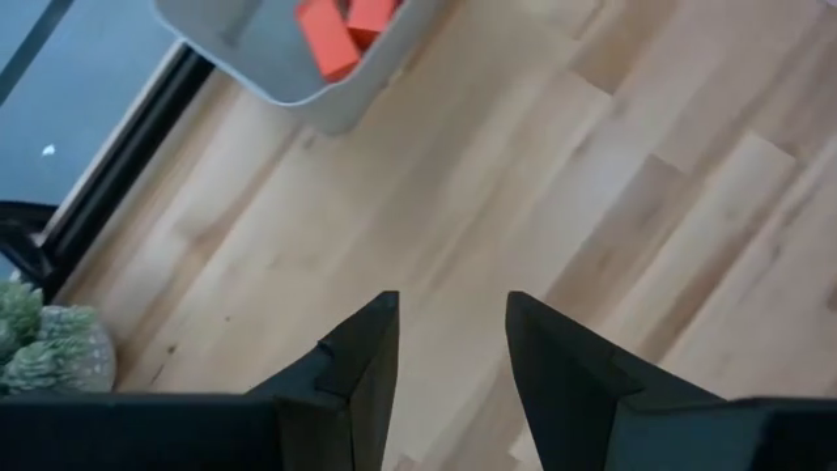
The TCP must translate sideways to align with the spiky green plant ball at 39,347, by 23.0 cm left.
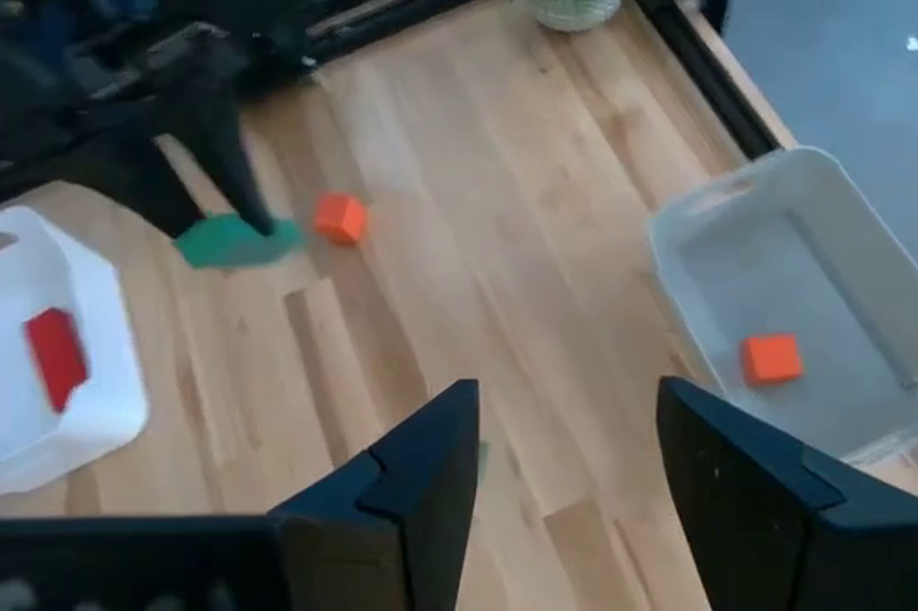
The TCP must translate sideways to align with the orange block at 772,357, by 16.3 cm right.
